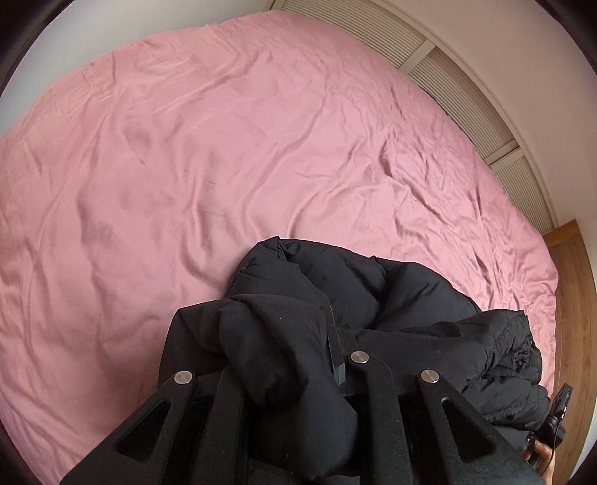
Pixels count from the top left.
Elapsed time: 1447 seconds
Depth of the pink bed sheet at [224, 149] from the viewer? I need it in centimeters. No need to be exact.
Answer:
Looks like 21 centimetres.
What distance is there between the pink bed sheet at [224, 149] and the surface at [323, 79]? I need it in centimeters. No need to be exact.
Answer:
Best guess: 28 centimetres.
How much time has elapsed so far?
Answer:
So far, 1447 seconds have elapsed.
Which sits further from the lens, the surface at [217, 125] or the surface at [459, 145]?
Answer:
I think the surface at [459, 145].
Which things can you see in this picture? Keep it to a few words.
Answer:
Pink sheet, black puffy jacket, gripper, hand, slatted panels, wooden panel
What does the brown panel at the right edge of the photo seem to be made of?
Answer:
It seems to be made of wood.
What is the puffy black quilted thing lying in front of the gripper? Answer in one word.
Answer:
Jacket
